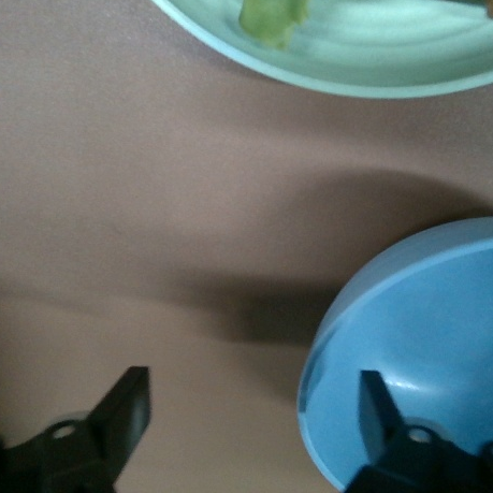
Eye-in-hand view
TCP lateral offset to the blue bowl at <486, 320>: 99 mm right
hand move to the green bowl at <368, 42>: 39 mm right; 128 mm up; 20 mm back
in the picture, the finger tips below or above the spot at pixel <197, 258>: below
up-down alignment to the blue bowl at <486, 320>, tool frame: 26 mm up
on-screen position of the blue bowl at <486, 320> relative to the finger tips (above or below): above
